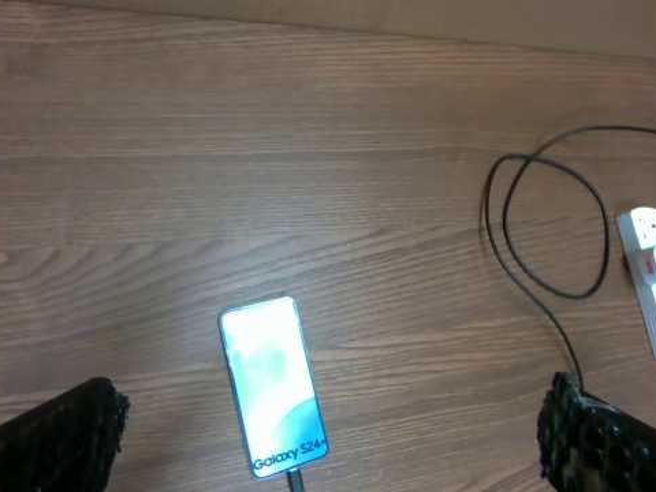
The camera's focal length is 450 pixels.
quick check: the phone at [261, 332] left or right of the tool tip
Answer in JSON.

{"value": "left"}

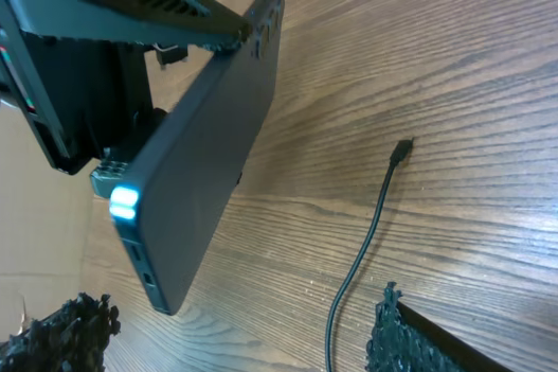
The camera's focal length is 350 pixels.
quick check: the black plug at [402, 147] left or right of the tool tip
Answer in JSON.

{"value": "right"}

